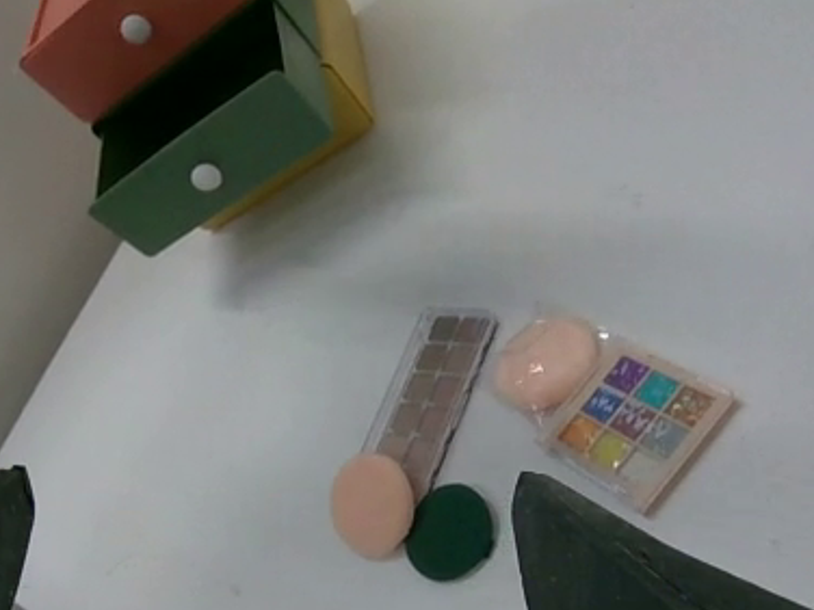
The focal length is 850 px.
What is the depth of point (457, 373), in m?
0.506
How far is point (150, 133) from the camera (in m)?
0.696
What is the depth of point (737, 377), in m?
0.399
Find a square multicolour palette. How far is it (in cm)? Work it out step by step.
Position in the image: (644, 416)
Edge pixels: (597, 478), (674, 366)
Span in pixels = √((674 - 597)² + (478 - 366)²) = 136 px
Physical span ≈ 6.8 cm
Depth = focal length · physical span / span in pixels = 850 · 6.8 / 136 = 42.5 cm
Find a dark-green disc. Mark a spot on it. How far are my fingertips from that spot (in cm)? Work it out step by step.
Where the fingertips would meet: at (267, 492), depth ≈ 14.9 cm
Dark-green disc: at (451, 528), depth ≈ 44.7 cm
Ahead = object depth - fingertip depth = 44.7 - 14.9 = 29.8 cm
Right of the fingertips ≈ 8.5 cm
Down from the fingertips ≈ 5.7 cm
Straight-line distance = √(ahead² + right² + down²) = √(29.8² + 8.5² + 5.7²) = 31.5 cm
